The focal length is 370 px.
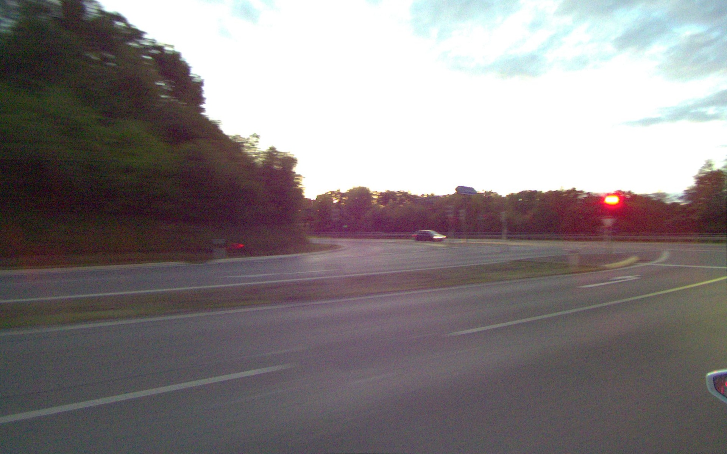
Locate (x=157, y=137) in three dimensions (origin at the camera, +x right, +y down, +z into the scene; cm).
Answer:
(-1464, -620, 2613)

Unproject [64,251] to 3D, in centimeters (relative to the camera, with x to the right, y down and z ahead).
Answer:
(-1372, 95, 1698)

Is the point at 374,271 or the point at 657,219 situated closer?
the point at 374,271

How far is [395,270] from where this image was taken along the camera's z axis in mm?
15257

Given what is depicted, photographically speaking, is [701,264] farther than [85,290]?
Yes

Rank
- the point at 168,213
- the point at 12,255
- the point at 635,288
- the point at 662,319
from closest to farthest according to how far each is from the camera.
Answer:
the point at 662,319, the point at 635,288, the point at 12,255, the point at 168,213

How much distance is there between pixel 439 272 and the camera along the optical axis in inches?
599

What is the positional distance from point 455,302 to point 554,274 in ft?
25.4

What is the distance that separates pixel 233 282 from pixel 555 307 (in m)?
8.90

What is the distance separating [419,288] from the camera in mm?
11087

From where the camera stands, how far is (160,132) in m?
26.3

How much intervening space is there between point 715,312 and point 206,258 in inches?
830

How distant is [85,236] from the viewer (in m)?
18.1

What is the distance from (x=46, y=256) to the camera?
652 inches

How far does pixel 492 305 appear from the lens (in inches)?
322

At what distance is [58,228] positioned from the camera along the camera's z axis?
1776 cm

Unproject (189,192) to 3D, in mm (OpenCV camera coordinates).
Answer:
(-10537, -2134, 22291)

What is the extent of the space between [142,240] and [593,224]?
5920 cm

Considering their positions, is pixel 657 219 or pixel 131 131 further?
pixel 657 219

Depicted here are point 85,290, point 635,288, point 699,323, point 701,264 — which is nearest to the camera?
point 699,323

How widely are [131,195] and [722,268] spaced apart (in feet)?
91.5

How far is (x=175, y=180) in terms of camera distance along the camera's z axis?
21.3 m

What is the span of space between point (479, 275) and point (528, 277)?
1.95 m
